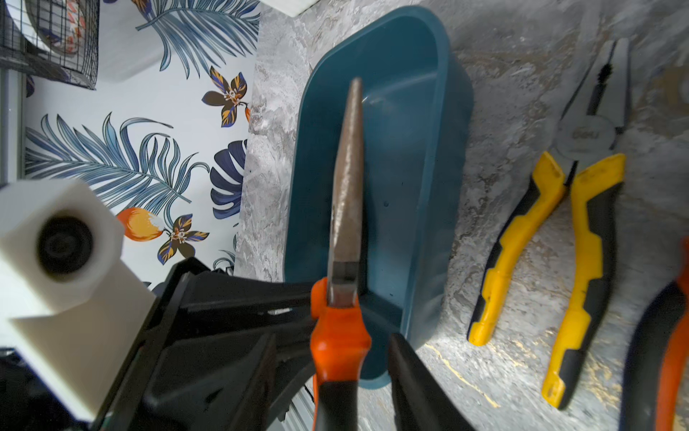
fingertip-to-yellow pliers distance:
148mm
